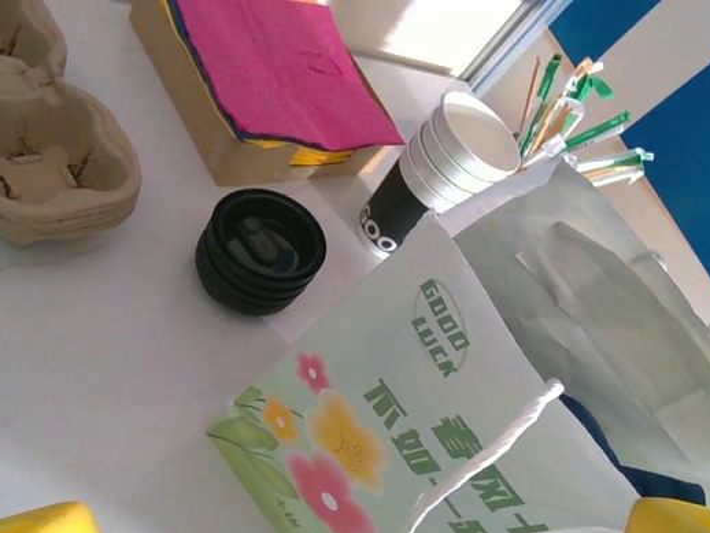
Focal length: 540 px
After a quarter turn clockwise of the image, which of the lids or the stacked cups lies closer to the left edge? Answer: the lids
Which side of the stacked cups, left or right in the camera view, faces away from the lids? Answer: right
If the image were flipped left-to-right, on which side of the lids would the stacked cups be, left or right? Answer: left
